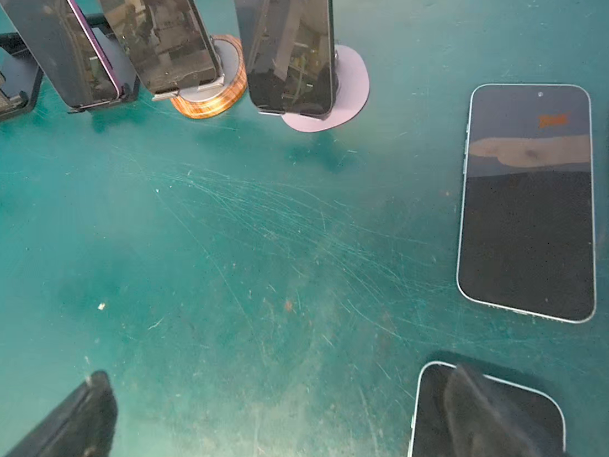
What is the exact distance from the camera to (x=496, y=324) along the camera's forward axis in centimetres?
24.5

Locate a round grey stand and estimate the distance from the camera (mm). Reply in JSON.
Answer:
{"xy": [348, 95], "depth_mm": 313}

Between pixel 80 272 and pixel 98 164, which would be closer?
pixel 80 272

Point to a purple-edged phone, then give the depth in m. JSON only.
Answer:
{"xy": [44, 21], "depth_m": 0.306}

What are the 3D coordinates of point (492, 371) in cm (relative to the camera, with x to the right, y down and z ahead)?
(10.8, 7.6, 24.0)

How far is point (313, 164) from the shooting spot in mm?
304

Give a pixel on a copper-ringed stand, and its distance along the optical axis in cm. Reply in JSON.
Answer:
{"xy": [210, 98], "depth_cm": 33.8}

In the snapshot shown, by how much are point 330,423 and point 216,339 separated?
0.311ft

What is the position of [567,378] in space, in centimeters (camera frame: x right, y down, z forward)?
(14.3, 7.5, 23.1)

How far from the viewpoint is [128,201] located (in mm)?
341

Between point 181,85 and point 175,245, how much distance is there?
0.131 m

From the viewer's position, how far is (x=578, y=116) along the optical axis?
0.854 ft

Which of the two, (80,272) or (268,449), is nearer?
(268,449)

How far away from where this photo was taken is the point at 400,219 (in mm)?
276

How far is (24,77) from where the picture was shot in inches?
16.94

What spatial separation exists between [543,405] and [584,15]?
0.260 m

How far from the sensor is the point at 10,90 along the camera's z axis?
427mm

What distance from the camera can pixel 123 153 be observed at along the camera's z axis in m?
0.361

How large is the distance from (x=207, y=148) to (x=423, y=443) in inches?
10.29

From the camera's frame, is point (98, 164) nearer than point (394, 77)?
No
